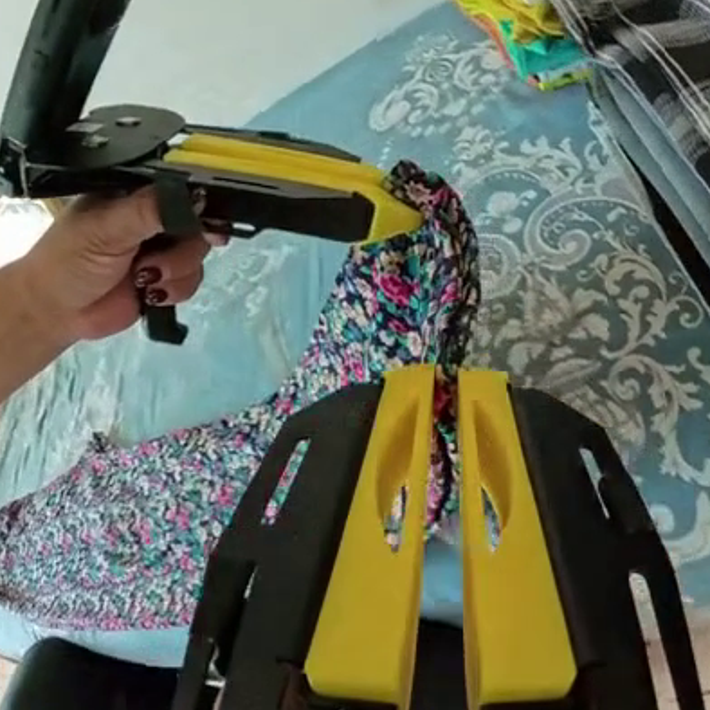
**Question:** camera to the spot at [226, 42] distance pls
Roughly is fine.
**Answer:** 1.19 metres

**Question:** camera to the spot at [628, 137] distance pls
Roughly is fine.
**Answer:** 0.35 metres

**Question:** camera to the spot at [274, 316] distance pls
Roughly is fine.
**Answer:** 0.80 metres

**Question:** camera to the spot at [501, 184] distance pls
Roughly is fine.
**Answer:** 0.63 metres

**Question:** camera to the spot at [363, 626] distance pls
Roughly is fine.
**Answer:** 0.06 metres

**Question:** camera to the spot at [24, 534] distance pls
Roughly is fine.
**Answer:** 1.02 metres

